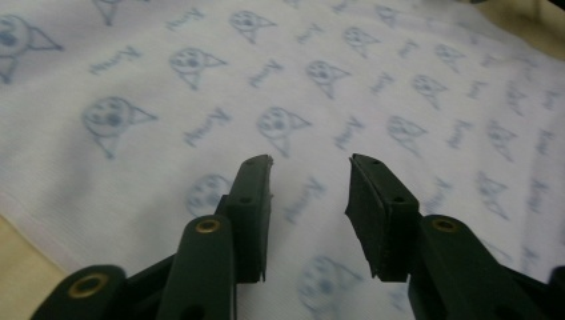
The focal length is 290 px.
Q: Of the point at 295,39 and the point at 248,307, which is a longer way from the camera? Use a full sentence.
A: Given the point at 295,39 and the point at 248,307, the farther one from the lens is the point at 295,39.
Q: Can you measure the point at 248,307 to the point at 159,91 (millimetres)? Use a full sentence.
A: The point at 248,307 and the point at 159,91 sit about 111 mm from each other.
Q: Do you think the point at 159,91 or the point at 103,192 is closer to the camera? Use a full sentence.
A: When the point at 159,91 and the point at 103,192 are compared by distance to the camera, the closer is the point at 103,192.
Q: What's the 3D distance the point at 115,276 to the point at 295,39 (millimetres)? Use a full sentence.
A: Going straight from the point at 115,276 to the point at 295,39 covers 178 mm.
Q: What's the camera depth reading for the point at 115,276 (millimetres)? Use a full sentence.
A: The point at 115,276 sits 57 mm from the camera.
